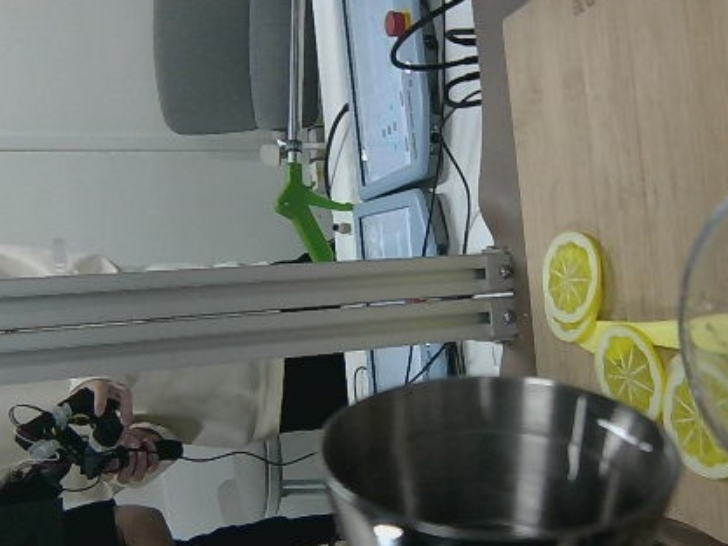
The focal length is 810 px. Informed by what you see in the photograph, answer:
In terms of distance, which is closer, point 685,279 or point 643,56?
point 685,279

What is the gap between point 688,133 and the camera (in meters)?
0.408

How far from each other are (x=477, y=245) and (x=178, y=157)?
1.801m

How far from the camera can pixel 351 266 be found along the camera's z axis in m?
0.559

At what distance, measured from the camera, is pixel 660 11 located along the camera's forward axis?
420 millimetres

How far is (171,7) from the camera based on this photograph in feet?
7.107

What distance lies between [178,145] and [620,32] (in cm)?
219.3

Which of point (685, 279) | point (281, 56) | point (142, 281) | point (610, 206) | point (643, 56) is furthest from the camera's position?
point (281, 56)

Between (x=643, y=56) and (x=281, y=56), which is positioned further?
(x=281, y=56)

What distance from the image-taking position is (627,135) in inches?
17.79

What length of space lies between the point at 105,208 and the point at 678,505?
2.220 metres

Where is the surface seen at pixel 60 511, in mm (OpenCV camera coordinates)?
(-394, 311, 1082)

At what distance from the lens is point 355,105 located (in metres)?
1.111

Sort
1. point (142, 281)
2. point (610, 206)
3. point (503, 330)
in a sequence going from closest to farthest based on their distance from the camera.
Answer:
point (610, 206), point (142, 281), point (503, 330)

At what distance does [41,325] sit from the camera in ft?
1.608

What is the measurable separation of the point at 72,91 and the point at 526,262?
7.043 ft

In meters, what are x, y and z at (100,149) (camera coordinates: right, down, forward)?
(-0.770, -0.363, 2.436)

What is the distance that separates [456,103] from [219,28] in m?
1.664

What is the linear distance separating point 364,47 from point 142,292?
0.650m

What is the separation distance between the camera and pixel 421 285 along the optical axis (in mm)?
577

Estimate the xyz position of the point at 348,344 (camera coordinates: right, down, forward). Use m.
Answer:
(-0.011, 0.049, 0.559)

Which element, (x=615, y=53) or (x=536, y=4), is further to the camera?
(x=536, y=4)

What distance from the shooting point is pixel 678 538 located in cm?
45.5
